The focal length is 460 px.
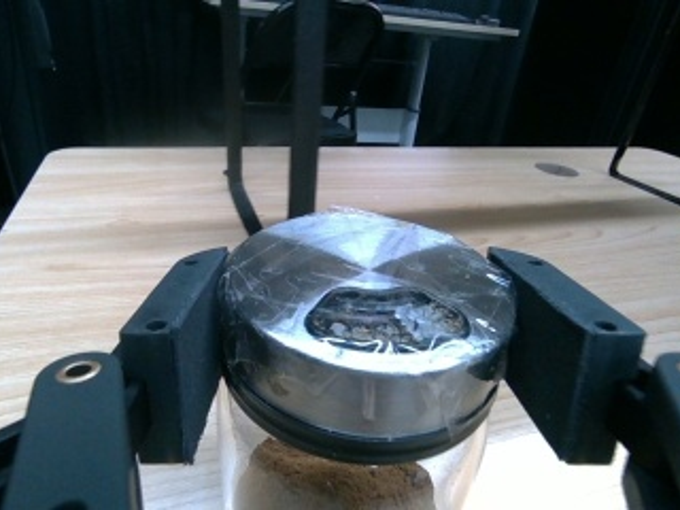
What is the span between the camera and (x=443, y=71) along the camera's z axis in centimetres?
232.9

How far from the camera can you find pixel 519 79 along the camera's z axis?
1.351 m

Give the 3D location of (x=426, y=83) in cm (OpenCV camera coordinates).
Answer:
(42.8, -85.7, 234.1)

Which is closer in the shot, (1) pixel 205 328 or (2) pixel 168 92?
(1) pixel 205 328

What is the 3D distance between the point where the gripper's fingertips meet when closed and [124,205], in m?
0.280

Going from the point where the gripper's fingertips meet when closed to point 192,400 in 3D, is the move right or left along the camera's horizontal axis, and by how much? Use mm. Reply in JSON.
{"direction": "left", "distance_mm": 26}

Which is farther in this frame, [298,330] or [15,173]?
[15,173]

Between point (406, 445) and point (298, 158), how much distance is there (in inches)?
4.42

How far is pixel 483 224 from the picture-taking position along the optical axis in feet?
1.325

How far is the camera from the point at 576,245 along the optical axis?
38.9 centimetres

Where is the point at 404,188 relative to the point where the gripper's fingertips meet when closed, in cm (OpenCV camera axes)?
(6.1, -7.3, 34.4)

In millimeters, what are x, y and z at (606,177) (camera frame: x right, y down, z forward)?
(319, -93, 571)

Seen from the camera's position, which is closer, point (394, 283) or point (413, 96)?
point (394, 283)

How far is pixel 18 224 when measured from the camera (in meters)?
0.289

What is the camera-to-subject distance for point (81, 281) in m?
0.245

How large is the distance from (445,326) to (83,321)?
20.3 centimetres

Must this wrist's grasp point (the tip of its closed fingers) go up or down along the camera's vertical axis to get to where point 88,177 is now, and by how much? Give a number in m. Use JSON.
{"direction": "up", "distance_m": 0.072}

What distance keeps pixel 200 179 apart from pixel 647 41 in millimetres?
1395

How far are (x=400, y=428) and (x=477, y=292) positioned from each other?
2.9 centimetres

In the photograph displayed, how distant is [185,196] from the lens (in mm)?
365

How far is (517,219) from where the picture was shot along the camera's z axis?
423mm

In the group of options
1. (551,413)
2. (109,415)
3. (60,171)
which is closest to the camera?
(109,415)

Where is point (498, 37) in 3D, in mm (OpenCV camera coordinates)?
(523, -723, 1559)

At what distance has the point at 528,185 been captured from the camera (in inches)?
20.03

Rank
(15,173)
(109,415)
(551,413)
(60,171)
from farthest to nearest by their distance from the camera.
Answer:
(15,173) > (60,171) > (551,413) > (109,415)

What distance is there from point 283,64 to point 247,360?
1320mm

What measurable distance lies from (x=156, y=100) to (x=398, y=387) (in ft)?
7.461
